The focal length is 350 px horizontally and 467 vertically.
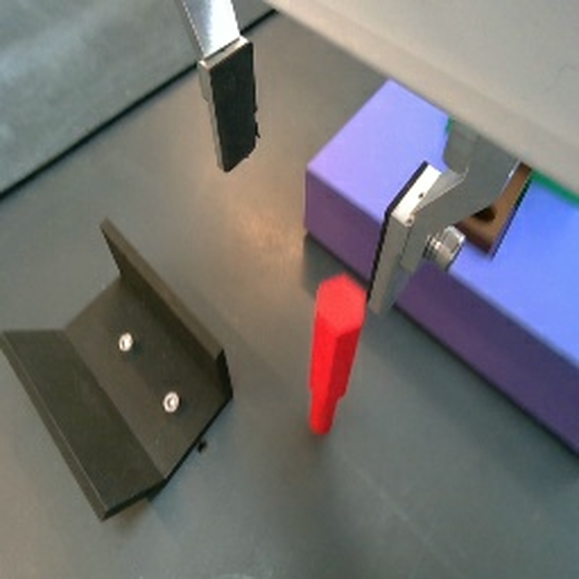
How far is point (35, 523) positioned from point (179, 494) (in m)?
0.083

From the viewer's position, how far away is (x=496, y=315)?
8.16 inches

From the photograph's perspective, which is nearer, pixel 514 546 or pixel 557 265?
pixel 514 546

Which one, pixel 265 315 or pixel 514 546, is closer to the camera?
pixel 514 546

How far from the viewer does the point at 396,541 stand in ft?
0.646

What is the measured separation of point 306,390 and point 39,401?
0.159 metres

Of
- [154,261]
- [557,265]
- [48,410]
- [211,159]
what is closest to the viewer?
[48,410]

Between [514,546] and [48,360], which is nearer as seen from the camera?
[514,546]

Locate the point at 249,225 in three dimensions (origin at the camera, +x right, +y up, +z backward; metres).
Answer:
(-0.029, 0.042, -0.307)

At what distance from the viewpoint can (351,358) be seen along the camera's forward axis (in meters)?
0.164

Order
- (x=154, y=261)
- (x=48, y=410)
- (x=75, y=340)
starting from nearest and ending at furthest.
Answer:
(x=48, y=410)
(x=75, y=340)
(x=154, y=261)

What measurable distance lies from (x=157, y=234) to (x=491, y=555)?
0.949ft

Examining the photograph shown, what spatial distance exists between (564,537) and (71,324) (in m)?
0.329

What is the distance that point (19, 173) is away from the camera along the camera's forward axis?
330mm

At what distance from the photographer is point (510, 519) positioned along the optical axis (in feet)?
0.660

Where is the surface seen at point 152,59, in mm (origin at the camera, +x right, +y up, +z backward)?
(-147, 195, -396)

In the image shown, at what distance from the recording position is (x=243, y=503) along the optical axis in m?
0.207

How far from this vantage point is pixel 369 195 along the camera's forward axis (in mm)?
246

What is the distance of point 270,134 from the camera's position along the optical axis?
0.364 m

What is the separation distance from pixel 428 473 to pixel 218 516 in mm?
127

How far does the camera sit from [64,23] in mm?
351

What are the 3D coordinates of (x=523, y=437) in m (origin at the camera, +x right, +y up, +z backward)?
(0.153, -0.071, -0.222)

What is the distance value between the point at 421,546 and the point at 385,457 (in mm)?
39
